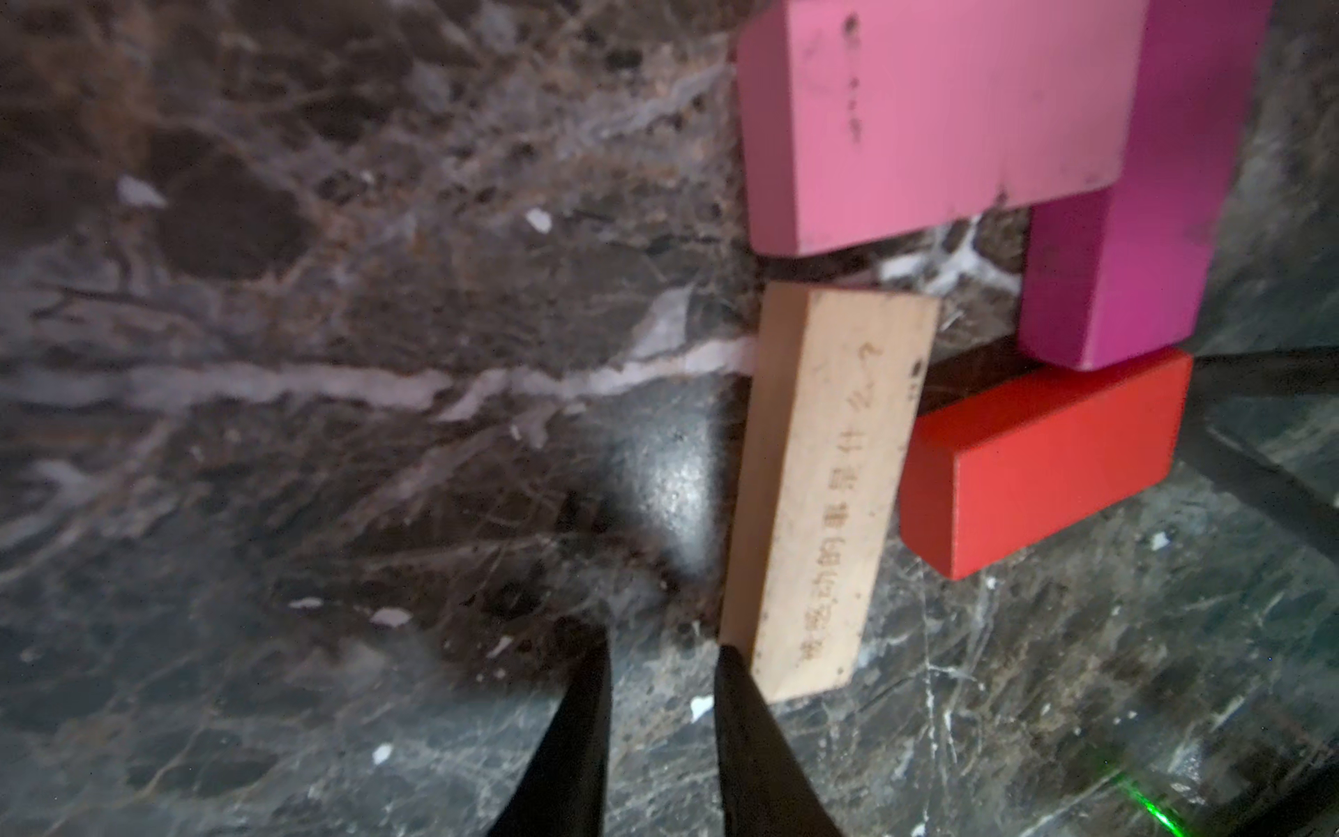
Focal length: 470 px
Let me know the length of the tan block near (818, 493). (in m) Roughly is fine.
I'd say 0.07 m.
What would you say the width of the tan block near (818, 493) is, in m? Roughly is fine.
0.03 m wide.
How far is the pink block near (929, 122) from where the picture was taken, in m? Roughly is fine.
Close to 0.06 m.
